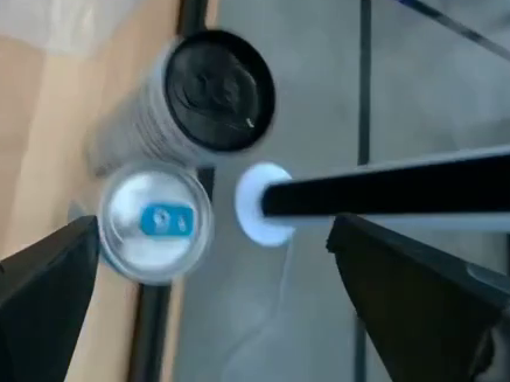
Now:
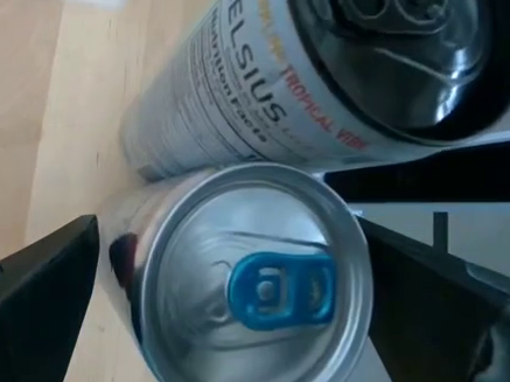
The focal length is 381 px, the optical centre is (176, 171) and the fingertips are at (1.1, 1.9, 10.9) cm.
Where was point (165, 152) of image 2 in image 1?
[113, 157]
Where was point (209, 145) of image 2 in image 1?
[136, 152]
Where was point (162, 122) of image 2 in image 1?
[113, 140]
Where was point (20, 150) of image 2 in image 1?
[11, 155]
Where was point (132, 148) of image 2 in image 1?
[93, 156]
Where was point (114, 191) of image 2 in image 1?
[78, 183]
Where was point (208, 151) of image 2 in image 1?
[135, 155]
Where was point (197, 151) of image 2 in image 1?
[130, 155]
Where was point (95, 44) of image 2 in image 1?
[68, 81]
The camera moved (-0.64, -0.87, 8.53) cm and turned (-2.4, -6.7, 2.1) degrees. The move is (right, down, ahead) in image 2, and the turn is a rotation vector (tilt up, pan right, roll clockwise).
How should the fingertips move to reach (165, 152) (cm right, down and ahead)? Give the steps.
Match in image 1: (113, 157)
Lens distortion: small
Corrected for the turn = (113, 157) rotated by (2.4, 6.7, -2.1) degrees = (157, 143)
Shift in y = 143 - 152 = -9 px, too small to triangulate
Depth by eye ≈ 13.1 cm
Right of the camera = (x - centre x) × depth / focal length = (165 - 176) × 13.1 / 381 = -0.4 cm
Down from the camera = (y - centre y) × depth / focal length = (152 - 171) × 13.1 / 381 = -0.7 cm
From the fingertips = (right, down, depth) - fingertips = (-0.4, -0.7, 13.1) - (1.1, 1.9, 10.9) = (-1.5, -2.6, 2.2) cm
Between the fingers? no
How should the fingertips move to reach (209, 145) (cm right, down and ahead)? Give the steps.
Match in image 1: (136, 152)
Lens distortion: small
Corrected for the turn = (136, 152) rotated by (2.4, 6.7, -2.1) degrees = (180, 137)
Shift in x = 180 - 209 = -29 px
Pixels from centre = 180 - 176 = 4 px
Depth = (focal length × move right - pixels from centre × move ahead) / shift = (381 × (-0.64) - 4 × 8.53) / (-29) = (-243.84 - 34.12) / (-29) = -277.96 / (-29) = 9.6 cm
Right of the camera = (x - centre x) × depth / focal length = (209 - 176) × 9.6 / 381 = 0.8 cm
Down from the camera = (y - centre y) × depth / focal length = (145 - 171) × 9.6 / 381 = -0.7 cm
From the fingertips = (right, down, depth) - fingertips = (0.8, -0.7, 9.6) - (1.1, 1.9, 10.9) = (-0.3, -2.6, -1.3) cm
Between the fingers? no
